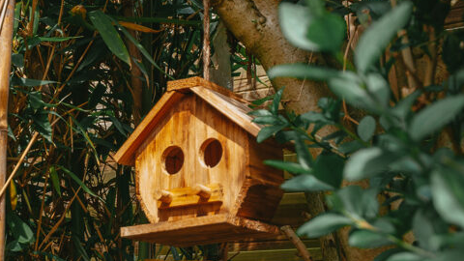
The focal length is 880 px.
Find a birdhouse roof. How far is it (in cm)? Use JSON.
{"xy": [174, 98], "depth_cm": 115.9}
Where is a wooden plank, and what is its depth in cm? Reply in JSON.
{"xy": [200, 231], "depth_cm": 109.7}
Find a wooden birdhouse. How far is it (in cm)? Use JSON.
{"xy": [201, 169], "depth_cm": 113.2}
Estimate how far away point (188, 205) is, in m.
1.120
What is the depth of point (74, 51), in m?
1.401
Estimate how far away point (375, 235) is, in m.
0.716
